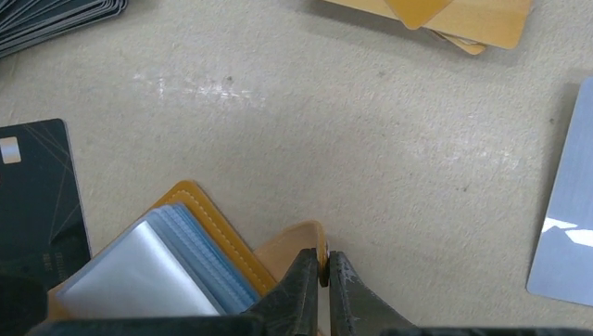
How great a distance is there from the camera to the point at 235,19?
16.7 cm

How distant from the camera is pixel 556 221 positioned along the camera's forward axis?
0.477 ft

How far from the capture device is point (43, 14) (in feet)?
0.544

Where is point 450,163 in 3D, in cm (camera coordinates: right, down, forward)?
(6.1, -0.2, 15.6)

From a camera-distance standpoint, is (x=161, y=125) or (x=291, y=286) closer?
(x=291, y=286)

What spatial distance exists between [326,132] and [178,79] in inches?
2.57

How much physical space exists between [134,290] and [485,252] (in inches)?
5.60

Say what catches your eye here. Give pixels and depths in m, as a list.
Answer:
- table [376, 142]: 0.160 m

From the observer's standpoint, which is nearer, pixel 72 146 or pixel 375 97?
pixel 375 97

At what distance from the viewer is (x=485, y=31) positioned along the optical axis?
133mm

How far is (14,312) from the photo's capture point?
0.113 meters

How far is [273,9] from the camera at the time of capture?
0.165 meters

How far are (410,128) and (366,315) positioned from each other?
0.094 meters

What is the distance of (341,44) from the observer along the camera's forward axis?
0.527 ft

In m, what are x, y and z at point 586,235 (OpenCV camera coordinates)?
(0.111, 0.026, 0.143)

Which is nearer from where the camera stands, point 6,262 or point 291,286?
point 291,286

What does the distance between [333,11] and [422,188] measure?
78 mm

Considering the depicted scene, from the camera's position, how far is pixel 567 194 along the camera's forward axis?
14.3 cm
